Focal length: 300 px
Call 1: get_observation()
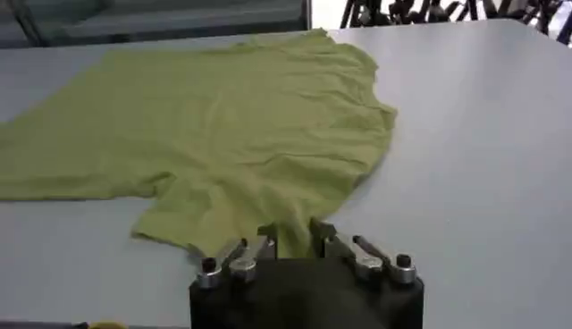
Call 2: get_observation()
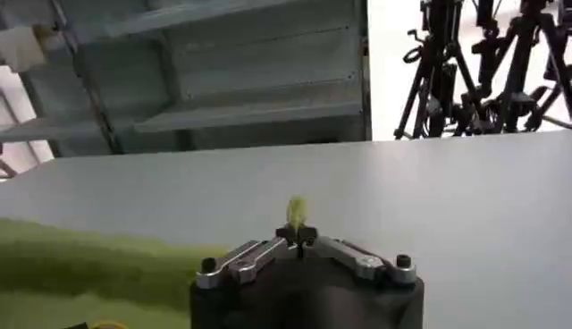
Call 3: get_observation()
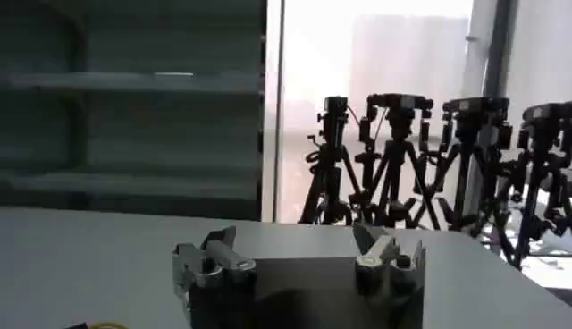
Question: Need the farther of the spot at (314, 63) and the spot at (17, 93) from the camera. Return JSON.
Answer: {"result": "spot at (314, 63)"}

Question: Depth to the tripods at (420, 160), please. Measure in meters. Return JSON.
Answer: {"result_m": 1.196}

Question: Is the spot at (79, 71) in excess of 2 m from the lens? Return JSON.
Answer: {"result": false}

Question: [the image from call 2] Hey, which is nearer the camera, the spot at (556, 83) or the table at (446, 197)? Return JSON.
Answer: {"result": "table at (446, 197)"}

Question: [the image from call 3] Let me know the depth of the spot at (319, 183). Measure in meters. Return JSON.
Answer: {"result_m": 1.116}

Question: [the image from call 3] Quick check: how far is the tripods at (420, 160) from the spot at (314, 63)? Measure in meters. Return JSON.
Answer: {"result_m": 0.687}

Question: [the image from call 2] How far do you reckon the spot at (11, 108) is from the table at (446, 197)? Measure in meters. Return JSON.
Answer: {"result_m": 2.474}

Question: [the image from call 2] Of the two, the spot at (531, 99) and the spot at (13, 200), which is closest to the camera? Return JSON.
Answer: {"result": "spot at (13, 200)"}

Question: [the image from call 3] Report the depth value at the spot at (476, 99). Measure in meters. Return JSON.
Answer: {"result_m": 1.085}

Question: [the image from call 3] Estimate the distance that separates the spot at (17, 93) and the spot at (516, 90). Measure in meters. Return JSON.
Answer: {"result_m": 2.193}

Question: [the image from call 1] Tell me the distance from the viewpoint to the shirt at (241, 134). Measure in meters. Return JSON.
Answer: {"result_m": 0.318}

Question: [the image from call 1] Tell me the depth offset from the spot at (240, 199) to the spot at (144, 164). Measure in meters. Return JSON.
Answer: {"result_m": 0.046}

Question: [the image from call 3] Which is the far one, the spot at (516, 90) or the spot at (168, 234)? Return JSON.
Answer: {"result": "spot at (516, 90)"}

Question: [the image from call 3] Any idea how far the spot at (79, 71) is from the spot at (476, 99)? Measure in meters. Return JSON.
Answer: {"result_m": 1.700}

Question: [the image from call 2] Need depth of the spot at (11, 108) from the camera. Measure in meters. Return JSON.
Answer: {"result_m": 1.837}

